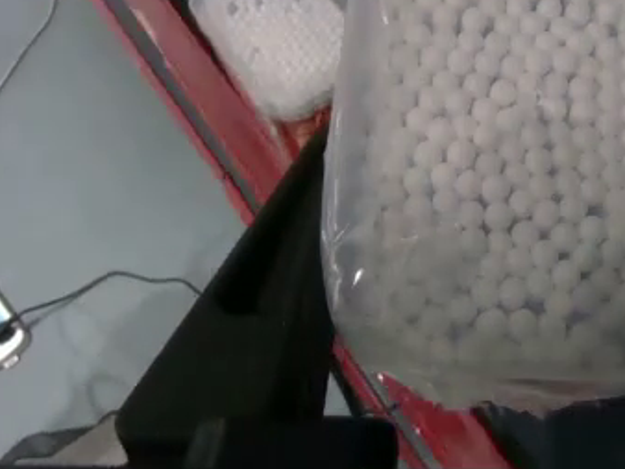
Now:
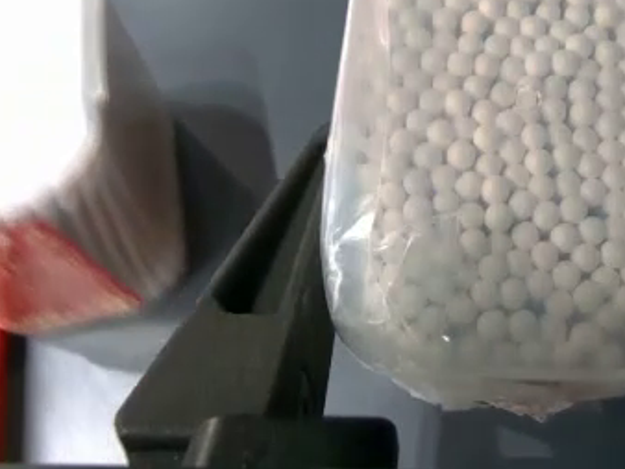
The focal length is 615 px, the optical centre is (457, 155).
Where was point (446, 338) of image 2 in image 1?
moved
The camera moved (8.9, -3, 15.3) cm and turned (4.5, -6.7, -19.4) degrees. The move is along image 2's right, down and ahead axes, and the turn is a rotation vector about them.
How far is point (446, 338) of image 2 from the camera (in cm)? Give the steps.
Same point in image 1: it moved, so can't triangulate
Depth by eye ≈ 8.2 cm
